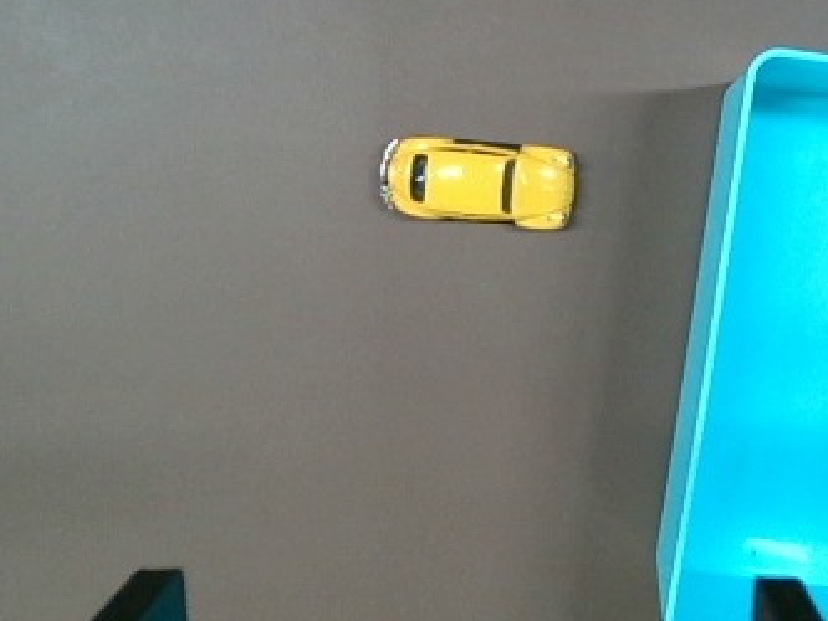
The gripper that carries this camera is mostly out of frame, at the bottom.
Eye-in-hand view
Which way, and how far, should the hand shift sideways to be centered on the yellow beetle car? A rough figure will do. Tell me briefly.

5 cm to the left, roughly.

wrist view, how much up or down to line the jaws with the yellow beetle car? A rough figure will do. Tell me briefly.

6 cm up.

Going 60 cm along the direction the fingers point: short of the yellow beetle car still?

No.

